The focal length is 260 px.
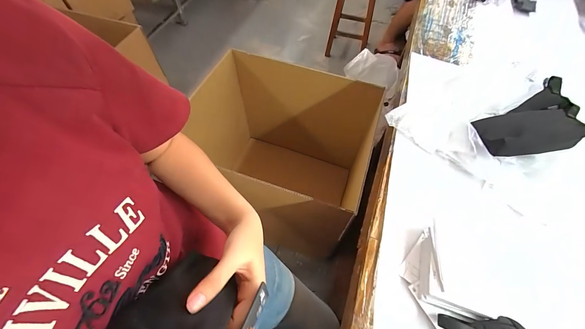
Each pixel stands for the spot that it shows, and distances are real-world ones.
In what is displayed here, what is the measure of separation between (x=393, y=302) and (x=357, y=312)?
0.06 meters

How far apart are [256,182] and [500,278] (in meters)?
0.55

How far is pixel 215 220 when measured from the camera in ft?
1.13

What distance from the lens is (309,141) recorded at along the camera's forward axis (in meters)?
1.30

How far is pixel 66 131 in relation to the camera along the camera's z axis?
0.19 meters

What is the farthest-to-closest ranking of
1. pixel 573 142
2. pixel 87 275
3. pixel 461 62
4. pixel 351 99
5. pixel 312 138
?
pixel 312 138 → pixel 351 99 → pixel 461 62 → pixel 573 142 → pixel 87 275

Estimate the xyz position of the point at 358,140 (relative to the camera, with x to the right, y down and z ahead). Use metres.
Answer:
(0.282, -0.105, 1.121)

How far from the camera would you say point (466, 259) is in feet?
1.57

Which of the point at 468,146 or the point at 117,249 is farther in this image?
the point at 468,146

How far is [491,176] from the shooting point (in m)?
0.52

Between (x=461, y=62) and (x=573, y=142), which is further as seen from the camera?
(x=461, y=62)

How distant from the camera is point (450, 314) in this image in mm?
388

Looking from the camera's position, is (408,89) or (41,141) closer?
(41,141)

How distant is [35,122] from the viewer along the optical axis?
17.0cm

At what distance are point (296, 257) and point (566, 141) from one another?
3.136 ft

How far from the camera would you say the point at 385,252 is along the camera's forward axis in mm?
448

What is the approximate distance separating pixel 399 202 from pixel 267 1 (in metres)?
2.43

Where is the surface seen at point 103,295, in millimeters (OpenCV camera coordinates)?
(-157, 108, 216)

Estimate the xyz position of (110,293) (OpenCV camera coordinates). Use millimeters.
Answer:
(-154, 108, 220)

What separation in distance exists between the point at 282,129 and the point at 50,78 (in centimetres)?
115.2

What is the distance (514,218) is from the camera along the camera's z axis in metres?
0.49

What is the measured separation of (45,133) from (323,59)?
2.04 metres

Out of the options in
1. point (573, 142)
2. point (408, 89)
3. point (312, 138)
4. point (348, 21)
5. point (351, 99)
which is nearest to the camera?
point (573, 142)
